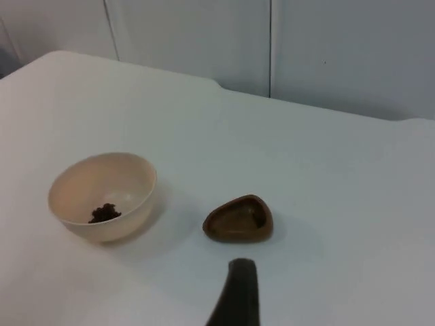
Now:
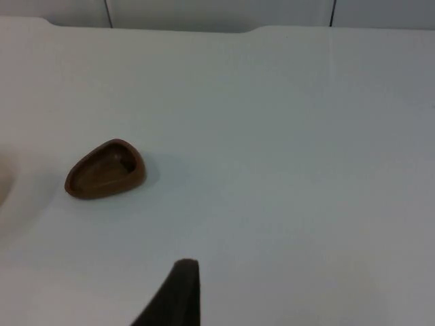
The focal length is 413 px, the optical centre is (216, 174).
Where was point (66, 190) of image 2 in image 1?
[203, 229]
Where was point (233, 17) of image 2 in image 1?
[386, 104]
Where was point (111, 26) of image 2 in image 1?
[269, 95]
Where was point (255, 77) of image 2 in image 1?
[397, 165]
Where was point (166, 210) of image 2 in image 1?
[284, 269]
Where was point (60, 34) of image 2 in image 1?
[225, 96]
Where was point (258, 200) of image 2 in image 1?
[377, 286]
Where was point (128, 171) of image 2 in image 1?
[258, 226]
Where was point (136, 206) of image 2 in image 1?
[258, 258]
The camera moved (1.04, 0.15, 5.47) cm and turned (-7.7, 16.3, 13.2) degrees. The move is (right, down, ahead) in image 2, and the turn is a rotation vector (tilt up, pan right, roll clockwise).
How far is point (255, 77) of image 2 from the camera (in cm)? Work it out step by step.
Same point in image 1: (397, 165)
Lens distortion: small
With the camera's turn undone = (397, 165) rotated by (7.7, -16.3, -13.2) degrees = (260, 86)
Parallax in y = 86 − 77 = 9 px, too small to triangulate
Depth by eye ≈ 64.3 cm
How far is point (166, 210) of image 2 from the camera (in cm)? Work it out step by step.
Same point in image 1: (284, 269)
Lens distortion: small
With the camera's turn undone = (284, 269) rotated by (7.7, -16.3, -13.2) degrees = (179, 207)
Parallax in x = 179 − 166 = 13 px
Pixels from centre = 179 − 216 = -37 px
Depth = (focal length × move right − pixels from centre × move ahead) / parallax = (413 × 1.04 − (-37) × 5.47) / 13 = (429.52 − (-202.39)) / 13 = 631.91 / 13 = 48.6 cm
